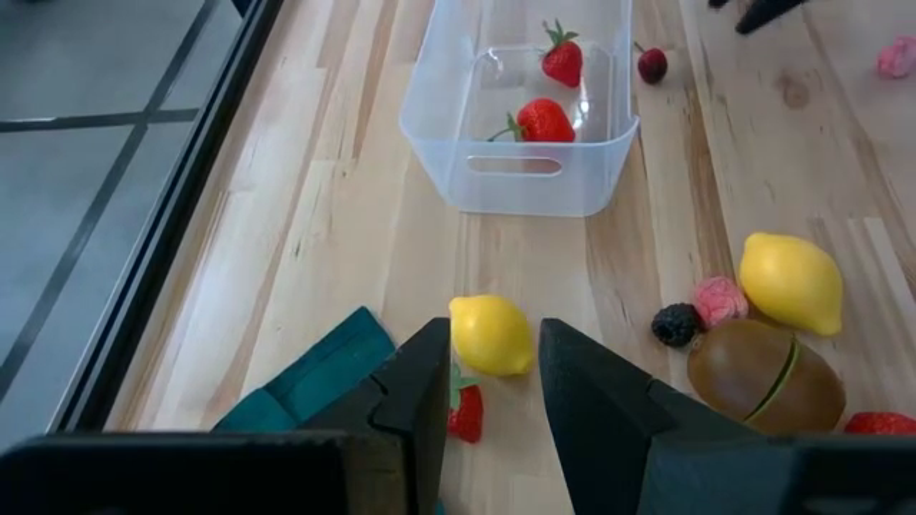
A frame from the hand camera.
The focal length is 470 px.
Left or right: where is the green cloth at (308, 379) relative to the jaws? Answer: left
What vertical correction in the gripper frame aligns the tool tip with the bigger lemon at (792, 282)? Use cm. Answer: down 3.7 centimeters
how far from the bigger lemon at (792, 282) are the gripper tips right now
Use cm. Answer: 21.1 centimeters
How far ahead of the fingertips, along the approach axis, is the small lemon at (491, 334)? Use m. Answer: 0.134 meters
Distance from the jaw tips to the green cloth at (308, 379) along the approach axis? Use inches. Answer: 6.1 inches
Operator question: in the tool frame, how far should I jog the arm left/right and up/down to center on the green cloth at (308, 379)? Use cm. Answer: left 10.9 centimeters, then down 11.7 centimeters
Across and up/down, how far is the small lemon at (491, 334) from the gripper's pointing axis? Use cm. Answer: right 0.6 centimeters, then down 7.2 centimeters
